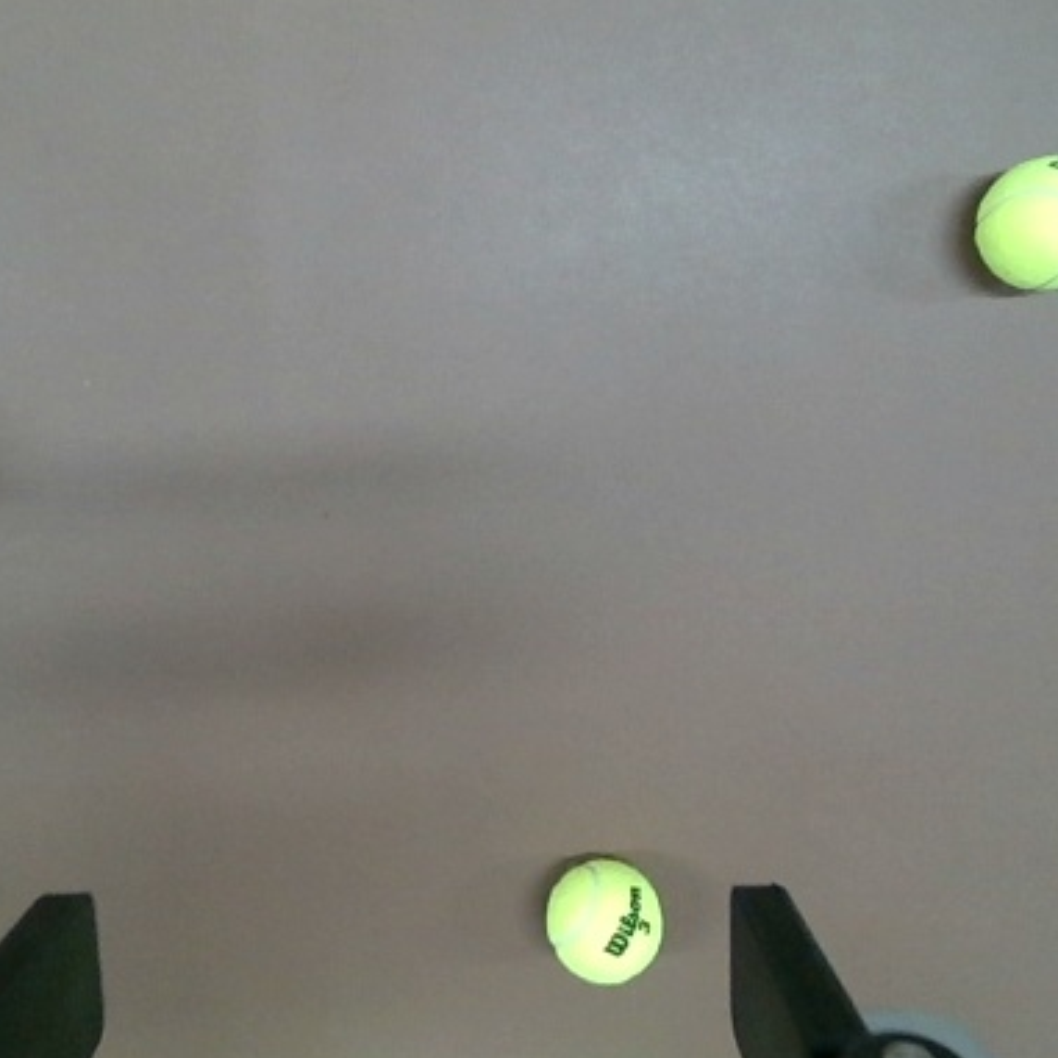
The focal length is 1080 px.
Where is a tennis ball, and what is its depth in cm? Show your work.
Position in the image: (1051, 215)
Endpoints: (1048, 156), (1048, 290)
Size in pixels = 290 − 156 = 134 px
True size ≈ 6.7 cm
Distance = focal length × true size ÷ size in pixels = 1080 × 6.7 ÷ 134 = 54.0 cm
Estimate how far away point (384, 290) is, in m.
0.597
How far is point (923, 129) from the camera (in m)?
0.573
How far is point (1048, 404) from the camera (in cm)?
60.2
